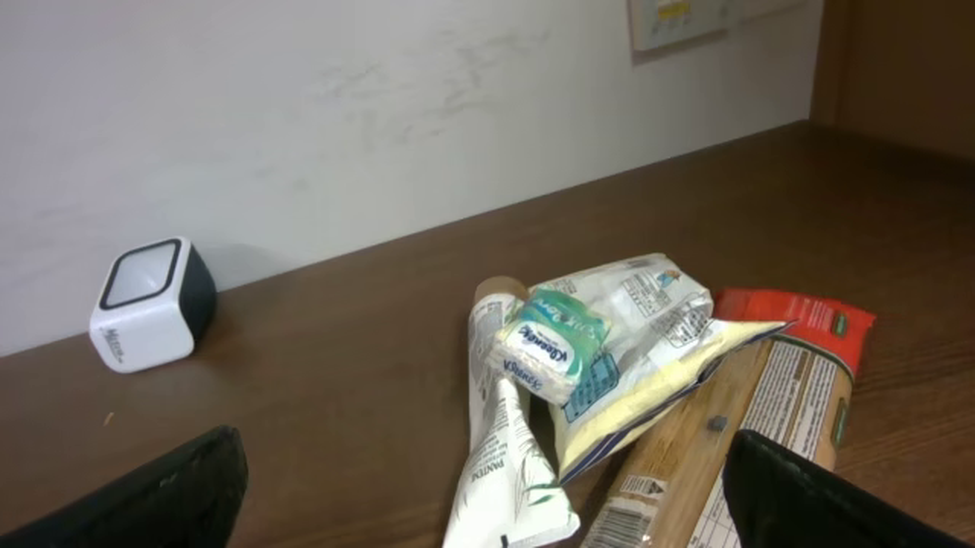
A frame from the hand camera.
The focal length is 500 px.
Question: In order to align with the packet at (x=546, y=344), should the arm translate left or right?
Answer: Right.

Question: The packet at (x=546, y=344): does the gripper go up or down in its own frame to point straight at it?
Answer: Down.

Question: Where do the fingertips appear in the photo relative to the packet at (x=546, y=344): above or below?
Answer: Below.

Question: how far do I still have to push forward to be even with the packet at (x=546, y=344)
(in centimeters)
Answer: 15.4 centimeters.

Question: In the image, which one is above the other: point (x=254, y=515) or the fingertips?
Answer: The fingertips.

